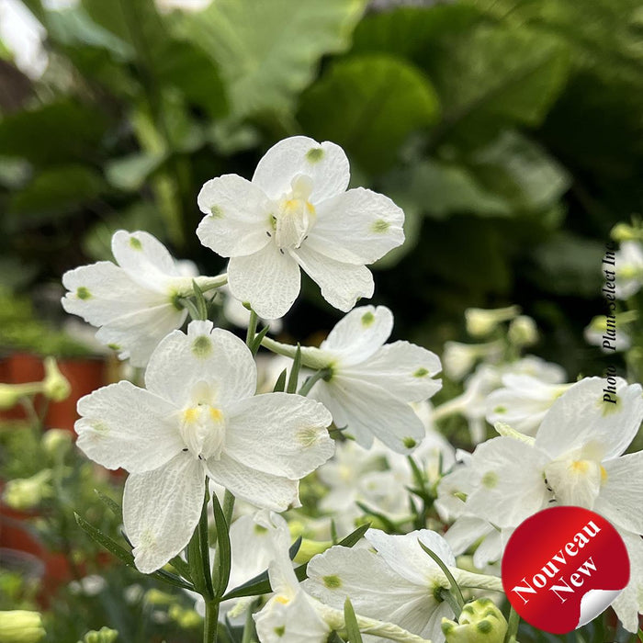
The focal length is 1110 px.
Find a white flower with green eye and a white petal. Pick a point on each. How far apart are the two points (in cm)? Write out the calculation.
White flower with green eye: pixel (199, 437), depth ≈ 17.1 cm
White petal: pixel (360, 582), depth ≈ 17.5 cm
Difference across the image ≈ 3.4 cm
Depth difference = 17.5 - 17.1 = 0.4 cm
Distance = √(difference across the image² + depth difference²) = √(3.4² + 0.4²) = 3.4 cm
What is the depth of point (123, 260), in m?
0.201
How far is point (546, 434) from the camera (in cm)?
16.9
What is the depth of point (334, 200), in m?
0.190
